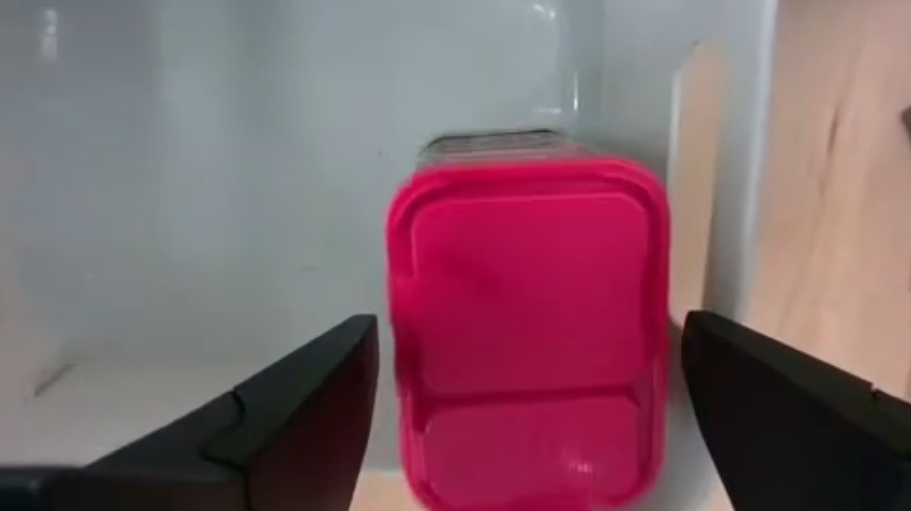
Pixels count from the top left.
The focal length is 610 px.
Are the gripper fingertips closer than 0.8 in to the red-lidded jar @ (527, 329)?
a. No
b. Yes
b. Yes
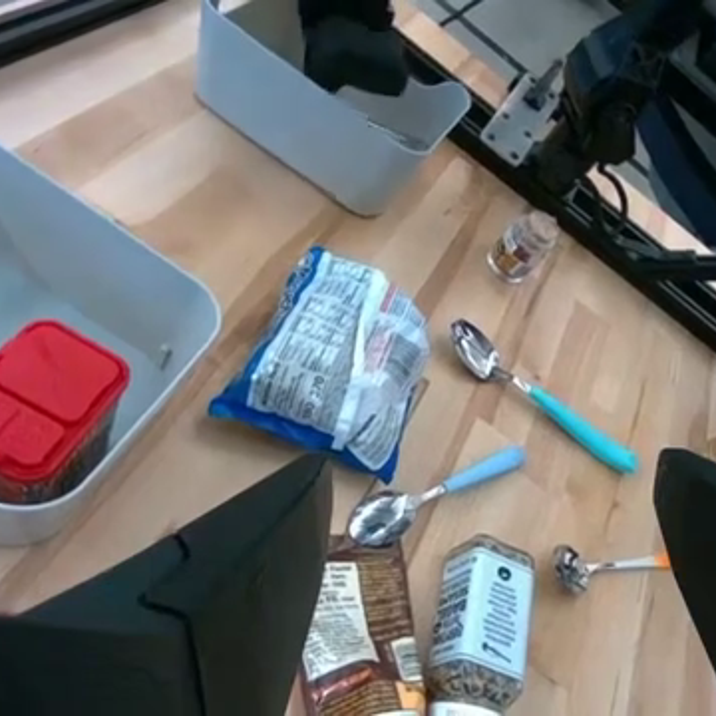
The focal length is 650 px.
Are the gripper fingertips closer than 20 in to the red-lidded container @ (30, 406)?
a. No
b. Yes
b. Yes
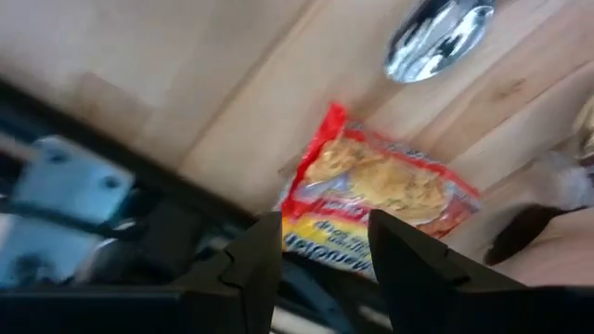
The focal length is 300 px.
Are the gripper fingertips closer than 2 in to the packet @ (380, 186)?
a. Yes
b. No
b. No
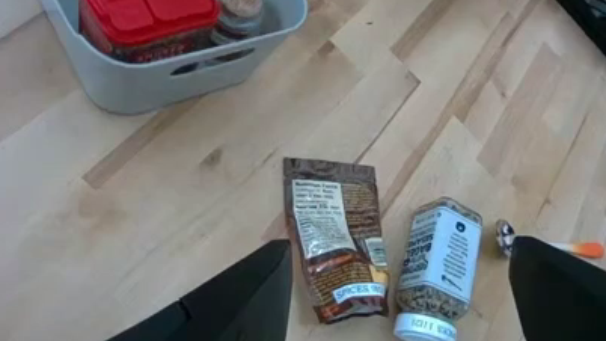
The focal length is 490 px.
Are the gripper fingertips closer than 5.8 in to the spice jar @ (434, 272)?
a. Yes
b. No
b. No
